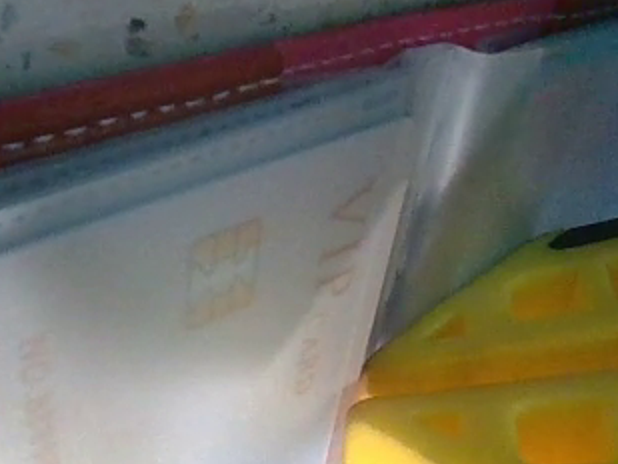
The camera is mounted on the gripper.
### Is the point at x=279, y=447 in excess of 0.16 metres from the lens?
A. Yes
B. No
B

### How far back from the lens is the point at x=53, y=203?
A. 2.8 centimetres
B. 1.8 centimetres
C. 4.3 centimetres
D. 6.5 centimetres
D

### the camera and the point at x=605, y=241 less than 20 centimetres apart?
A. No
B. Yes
B

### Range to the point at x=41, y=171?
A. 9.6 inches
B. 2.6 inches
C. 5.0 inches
B

